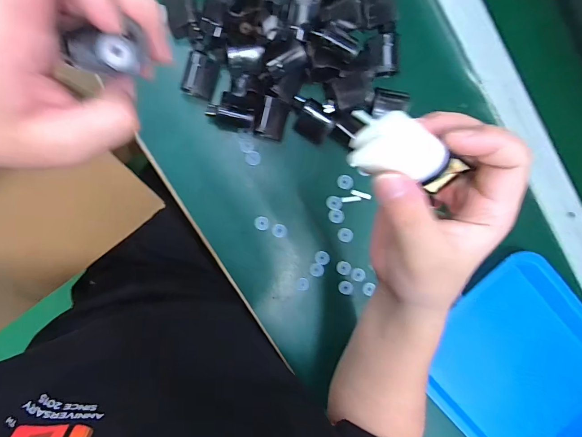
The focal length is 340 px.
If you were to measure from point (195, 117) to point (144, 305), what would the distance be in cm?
23.6

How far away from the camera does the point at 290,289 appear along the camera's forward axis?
45.4cm

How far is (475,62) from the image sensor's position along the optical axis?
482 millimetres

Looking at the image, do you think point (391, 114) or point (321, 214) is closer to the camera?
point (391, 114)

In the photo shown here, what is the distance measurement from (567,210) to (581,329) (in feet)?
0.529

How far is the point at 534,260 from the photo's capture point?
1.560 ft

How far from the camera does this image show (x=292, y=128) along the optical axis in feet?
1.408

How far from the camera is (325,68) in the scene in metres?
0.426

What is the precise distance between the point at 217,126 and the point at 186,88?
0.055 meters

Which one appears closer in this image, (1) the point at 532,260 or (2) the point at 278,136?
(2) the point at 278,136

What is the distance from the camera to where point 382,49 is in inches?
17.35

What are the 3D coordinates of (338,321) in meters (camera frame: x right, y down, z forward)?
(0.061, 0.141, 0.459)

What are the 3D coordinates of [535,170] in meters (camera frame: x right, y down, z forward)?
(0.320, -0.060, 0.501)

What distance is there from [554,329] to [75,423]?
1.958ft

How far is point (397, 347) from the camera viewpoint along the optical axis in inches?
11.47

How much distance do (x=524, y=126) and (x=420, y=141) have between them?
15.04 inches

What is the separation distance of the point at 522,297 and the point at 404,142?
0.441 metres

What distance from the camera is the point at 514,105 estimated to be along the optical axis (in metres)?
0.493

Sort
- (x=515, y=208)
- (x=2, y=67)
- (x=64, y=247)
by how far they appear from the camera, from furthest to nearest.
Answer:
(x=64, y=247)
(x=515, y=208)
(x=2, y=67)

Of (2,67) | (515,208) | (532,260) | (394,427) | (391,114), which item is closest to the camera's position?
(2,67)

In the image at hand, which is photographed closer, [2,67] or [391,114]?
[2,67]

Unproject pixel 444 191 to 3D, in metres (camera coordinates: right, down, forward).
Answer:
(0.100, -0.017, 0.242)

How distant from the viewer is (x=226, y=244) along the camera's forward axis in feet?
1.458
